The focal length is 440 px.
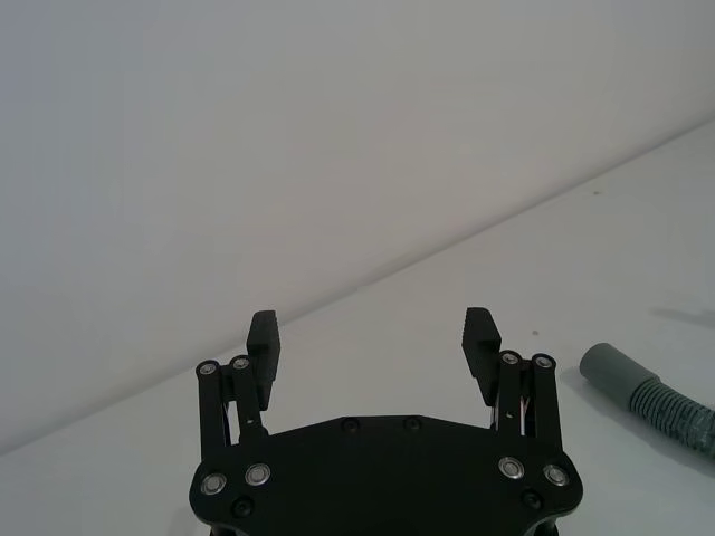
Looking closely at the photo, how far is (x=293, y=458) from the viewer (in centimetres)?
9.8

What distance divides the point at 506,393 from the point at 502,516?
4.6 cm

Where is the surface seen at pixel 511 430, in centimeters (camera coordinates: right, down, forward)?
(4.0, 4.2, 11.3)

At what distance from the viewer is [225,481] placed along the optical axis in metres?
0.093

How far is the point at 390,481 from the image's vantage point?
0.092m

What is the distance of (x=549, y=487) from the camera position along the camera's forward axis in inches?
3.57

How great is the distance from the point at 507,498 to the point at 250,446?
57 millimetres

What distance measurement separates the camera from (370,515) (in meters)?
0.085

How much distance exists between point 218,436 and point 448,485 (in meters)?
0.061

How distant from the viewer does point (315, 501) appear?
8.8 centimetres

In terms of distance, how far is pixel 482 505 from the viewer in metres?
0.087

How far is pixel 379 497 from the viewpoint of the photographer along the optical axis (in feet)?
0.291

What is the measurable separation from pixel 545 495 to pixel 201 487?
71 millimetres

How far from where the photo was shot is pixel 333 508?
0.285 feet

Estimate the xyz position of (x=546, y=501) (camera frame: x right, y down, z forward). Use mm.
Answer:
(38, 47, 88)

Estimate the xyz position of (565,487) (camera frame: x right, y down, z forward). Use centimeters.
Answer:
(4.4, 4.5, 9.1)

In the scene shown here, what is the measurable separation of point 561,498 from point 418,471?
2.9 centimetres
